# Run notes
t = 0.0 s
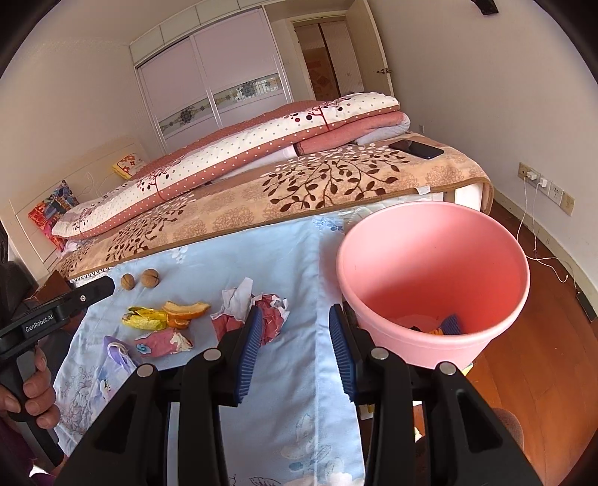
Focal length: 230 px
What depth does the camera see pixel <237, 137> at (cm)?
63.3 cm.
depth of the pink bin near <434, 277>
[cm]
33.0 cm.
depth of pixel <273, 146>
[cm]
63.2 cm.
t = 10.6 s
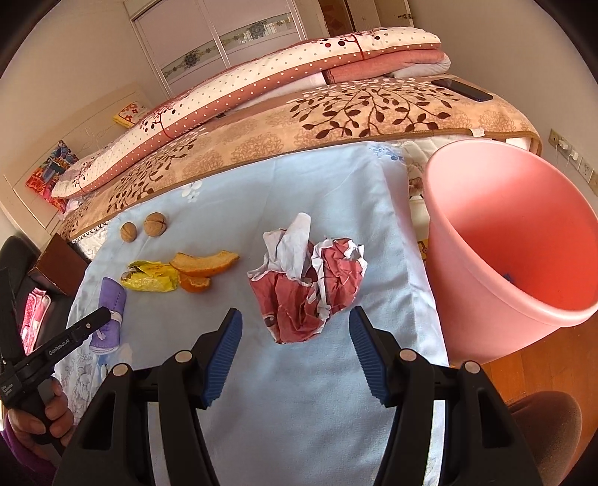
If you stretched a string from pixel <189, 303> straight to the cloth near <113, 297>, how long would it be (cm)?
12.7 cm.
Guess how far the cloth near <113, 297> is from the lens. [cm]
21.6 cm.
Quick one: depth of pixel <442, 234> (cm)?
13.4 cm.
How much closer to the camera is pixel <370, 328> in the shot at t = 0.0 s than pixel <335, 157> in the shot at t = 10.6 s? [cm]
8.0 cm.
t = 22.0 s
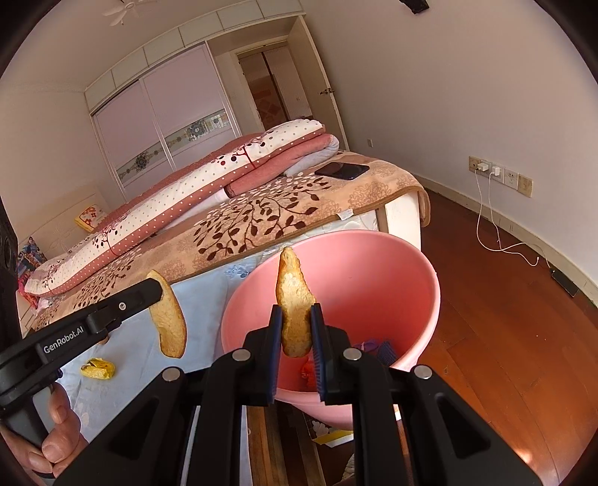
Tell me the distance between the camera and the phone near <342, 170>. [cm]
55.1 cm.
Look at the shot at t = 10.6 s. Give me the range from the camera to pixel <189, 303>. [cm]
20.2 cm.
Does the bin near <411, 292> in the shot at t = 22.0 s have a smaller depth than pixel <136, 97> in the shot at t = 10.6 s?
Yep.
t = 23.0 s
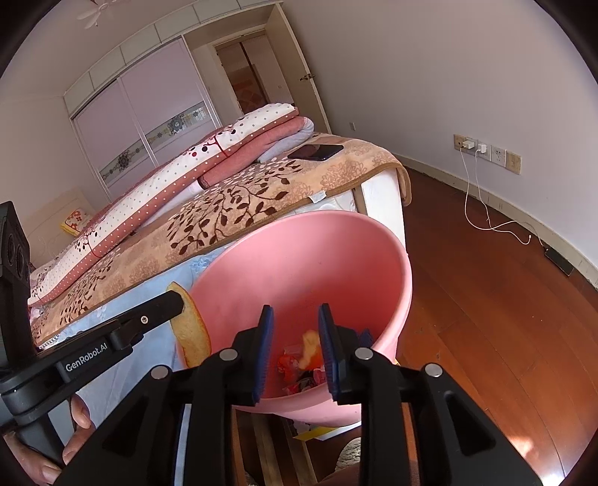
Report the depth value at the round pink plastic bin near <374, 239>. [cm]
21.6 cm.
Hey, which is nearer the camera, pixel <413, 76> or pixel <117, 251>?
Pixel <117, 251>.
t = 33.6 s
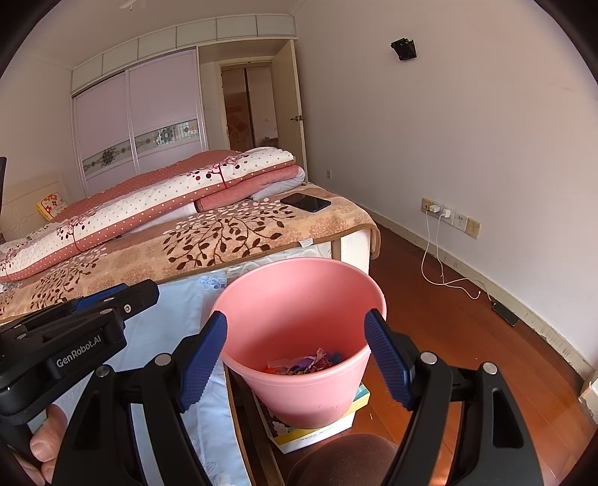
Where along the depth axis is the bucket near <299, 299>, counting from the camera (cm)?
39.6 cm.
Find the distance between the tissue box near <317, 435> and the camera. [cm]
44.2 cm.
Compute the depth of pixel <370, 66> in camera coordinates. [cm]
117.0 cm.
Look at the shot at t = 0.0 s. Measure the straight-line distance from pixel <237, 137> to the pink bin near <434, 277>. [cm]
64.7 cm.
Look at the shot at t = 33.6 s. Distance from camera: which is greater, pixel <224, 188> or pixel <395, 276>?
Pixel <395, 276>.
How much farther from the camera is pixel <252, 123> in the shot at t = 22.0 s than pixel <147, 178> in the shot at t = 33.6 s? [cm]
132.2 cm.
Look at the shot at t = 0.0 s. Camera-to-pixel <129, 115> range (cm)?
172.2 cm.
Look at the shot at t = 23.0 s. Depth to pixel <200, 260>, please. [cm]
34.2 cm.
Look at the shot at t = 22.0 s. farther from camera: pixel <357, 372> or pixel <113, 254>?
Pixel <113, 254>.
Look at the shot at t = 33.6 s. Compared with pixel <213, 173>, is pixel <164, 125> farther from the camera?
Yep.
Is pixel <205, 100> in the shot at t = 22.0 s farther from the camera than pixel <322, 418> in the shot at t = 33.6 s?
Yep.
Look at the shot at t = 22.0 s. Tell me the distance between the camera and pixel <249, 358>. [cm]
7.5 cm.
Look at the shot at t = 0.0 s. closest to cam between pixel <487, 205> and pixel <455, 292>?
Pixel <455, 292>.
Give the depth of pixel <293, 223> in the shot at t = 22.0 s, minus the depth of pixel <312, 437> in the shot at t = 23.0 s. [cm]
18.9 cm.
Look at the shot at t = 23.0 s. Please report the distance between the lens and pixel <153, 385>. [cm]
5.9 cm.
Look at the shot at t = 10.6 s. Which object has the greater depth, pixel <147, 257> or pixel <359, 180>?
Pixel <147, 257>.
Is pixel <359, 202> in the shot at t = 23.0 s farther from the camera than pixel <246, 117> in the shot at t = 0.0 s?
Nope.
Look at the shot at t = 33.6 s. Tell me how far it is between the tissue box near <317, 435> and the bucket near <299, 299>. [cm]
37.9 cm.
